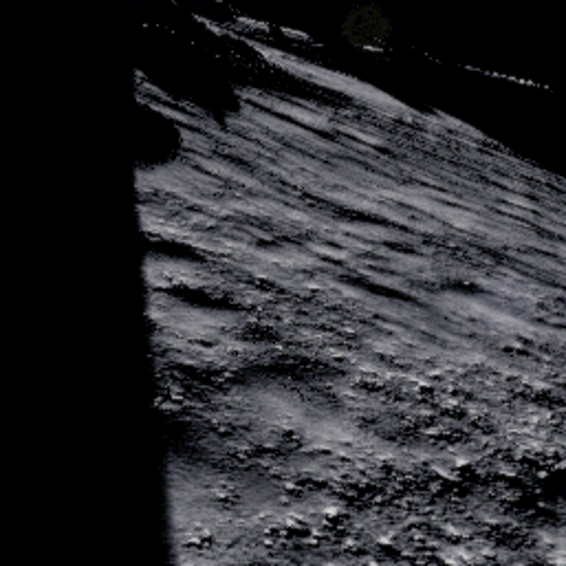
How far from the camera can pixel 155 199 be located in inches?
331

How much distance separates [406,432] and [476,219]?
8667mm

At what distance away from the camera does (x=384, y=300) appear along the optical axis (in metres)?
7.77

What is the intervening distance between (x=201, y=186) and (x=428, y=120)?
21.2m

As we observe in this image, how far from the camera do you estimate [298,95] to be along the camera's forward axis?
20757mm

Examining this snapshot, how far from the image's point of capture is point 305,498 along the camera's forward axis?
447 centimetres

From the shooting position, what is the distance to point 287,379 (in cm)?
564

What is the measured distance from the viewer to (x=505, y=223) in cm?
1386

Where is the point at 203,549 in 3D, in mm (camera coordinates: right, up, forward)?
(-343, -1260, 3916)

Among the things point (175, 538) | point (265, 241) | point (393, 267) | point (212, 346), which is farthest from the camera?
point (393, 267)

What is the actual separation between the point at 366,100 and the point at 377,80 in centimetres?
1114

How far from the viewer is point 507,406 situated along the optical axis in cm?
634

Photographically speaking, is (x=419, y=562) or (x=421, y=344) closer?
(x=419, y=562)

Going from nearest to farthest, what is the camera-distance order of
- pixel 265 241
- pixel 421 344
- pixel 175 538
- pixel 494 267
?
pixel 175 538 < pixel 421 344 < pixel 265 241 < pixel 494 267

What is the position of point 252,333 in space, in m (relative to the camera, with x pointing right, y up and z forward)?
(-0.22, -0.38, 6.14)

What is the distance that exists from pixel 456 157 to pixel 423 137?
202 centimetres

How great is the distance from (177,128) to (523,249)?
20.4 feet

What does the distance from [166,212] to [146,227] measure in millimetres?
648

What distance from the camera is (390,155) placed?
16.6 m

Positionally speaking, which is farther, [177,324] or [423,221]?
[423,221]

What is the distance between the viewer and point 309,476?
467cm

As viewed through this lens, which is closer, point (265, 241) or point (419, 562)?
point (419, 562)

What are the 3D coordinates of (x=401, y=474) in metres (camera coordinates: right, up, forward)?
(0.82, -1.25, 4.96)
